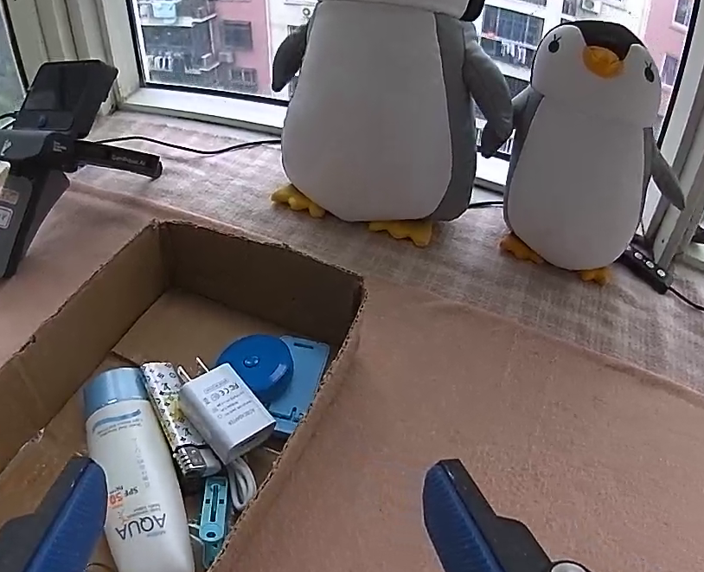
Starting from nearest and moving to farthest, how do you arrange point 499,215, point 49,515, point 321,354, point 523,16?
point 49,515 → point 321,354 → point 523,16 → point 499,215

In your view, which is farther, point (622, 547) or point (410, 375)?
point (410, 375)

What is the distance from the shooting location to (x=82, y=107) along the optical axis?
41.5cm

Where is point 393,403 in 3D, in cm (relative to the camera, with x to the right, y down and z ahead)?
(2.8, 7.6, 34.3)

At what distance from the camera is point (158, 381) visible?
0.303 metres

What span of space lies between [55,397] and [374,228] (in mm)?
300

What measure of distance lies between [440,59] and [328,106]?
102mm

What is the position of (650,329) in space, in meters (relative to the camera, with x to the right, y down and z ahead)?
(0.262, 0.032, 0.412)

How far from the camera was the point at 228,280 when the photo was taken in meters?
0.379

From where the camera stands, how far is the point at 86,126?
1.400 feet

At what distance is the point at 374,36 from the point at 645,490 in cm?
37.8

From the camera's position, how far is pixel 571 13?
1.378 feet

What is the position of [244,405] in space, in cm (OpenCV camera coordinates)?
(-5.9, 6.6, 28.5)

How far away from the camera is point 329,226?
0.483 meters

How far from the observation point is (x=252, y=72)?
605 millimetres

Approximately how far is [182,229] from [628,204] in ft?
1.156

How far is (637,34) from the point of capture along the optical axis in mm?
404

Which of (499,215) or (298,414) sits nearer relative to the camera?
(298,414)

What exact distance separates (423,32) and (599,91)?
0.460 ft

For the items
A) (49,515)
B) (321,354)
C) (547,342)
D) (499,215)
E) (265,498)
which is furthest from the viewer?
(499,215)

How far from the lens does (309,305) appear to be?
363mm

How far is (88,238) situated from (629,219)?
0.479 metres

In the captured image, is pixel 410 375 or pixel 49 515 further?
pixel 410 375
